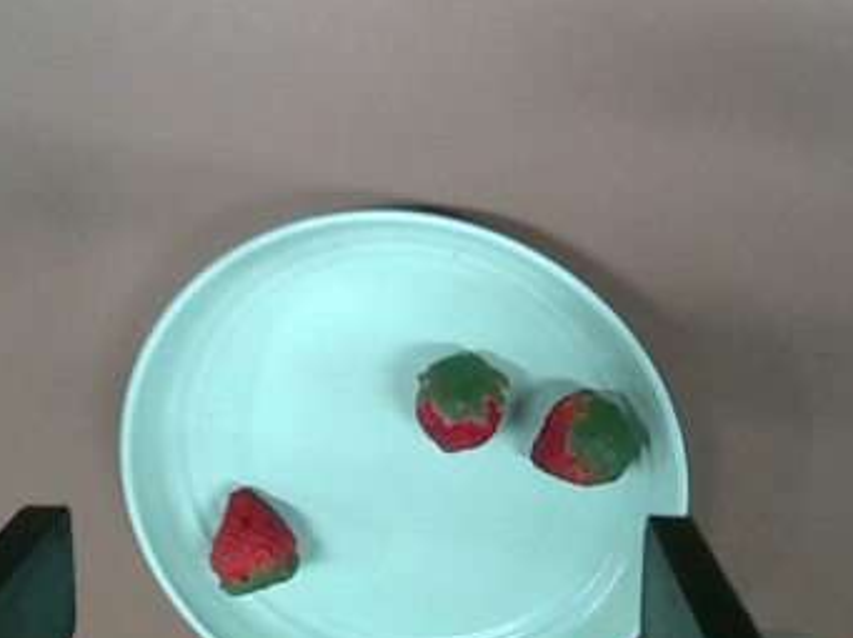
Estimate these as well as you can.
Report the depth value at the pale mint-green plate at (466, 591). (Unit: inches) 14.3
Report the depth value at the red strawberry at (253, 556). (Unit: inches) 13.7
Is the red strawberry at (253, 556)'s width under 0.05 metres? yes
